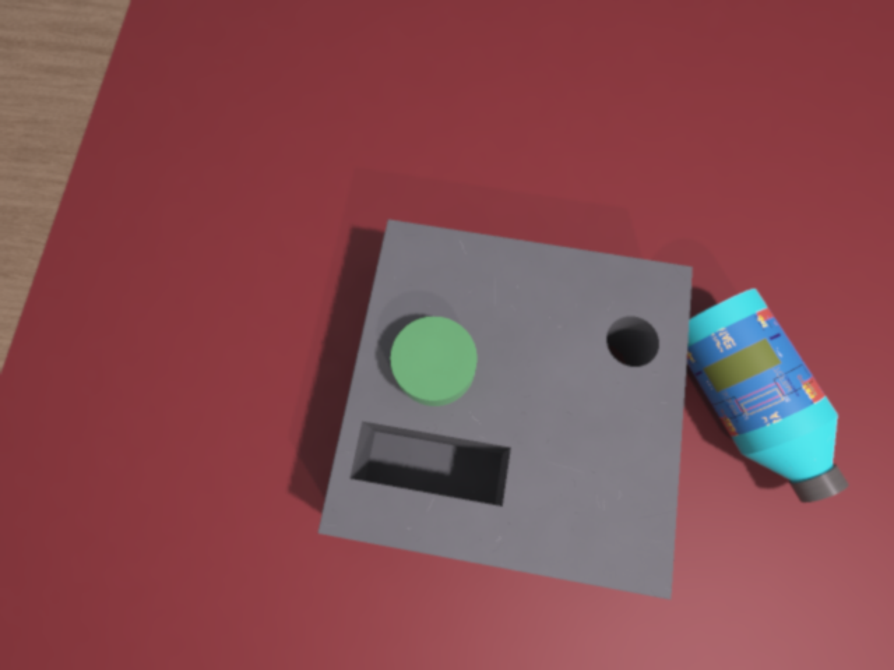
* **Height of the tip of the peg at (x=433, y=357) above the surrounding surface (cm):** 2
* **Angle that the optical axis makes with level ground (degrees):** 74
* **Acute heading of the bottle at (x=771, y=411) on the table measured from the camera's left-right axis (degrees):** 65
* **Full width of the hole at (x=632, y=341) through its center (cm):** 3
